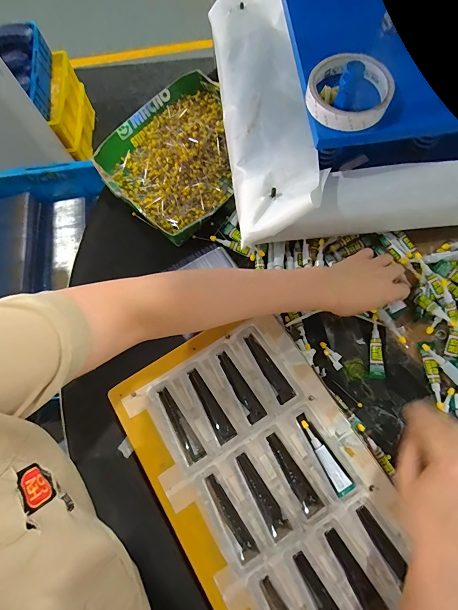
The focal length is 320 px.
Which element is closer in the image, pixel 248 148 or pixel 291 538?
pixel 291 538

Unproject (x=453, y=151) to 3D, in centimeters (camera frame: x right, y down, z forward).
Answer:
(29.0, -19.8, 41.9)

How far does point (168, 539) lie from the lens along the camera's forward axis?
38.5cm

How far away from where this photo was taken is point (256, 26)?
50.4 centimetres

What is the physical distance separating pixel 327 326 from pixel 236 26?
1.598 ft

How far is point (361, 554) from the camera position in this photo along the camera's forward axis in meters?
0.345

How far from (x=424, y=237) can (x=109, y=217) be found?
480 millimetres

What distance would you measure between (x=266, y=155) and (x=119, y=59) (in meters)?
1.892

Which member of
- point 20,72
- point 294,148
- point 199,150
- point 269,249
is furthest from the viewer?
point 20,72

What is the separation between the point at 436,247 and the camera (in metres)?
0.463

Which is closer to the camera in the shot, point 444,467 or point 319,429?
point 444,467

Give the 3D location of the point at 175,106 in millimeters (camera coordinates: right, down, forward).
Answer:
(-90, -333, 545)

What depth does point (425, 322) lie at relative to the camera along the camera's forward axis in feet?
1.442

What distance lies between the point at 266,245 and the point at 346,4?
325mm

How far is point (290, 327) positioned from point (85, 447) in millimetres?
305

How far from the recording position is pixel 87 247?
530mm

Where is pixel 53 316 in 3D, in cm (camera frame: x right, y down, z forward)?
(-12.6, 0.8, 23.3)

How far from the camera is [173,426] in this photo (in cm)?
38.8

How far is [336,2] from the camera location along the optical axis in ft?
1.392

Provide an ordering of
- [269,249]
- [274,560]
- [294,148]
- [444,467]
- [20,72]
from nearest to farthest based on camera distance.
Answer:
1. [444,467]
2. [274,560]
3. [294,148]
4. [269,249]
5. [20,72]

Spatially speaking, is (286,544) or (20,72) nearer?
(286,544)

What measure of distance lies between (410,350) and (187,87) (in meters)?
0.553

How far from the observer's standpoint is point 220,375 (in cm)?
40.0
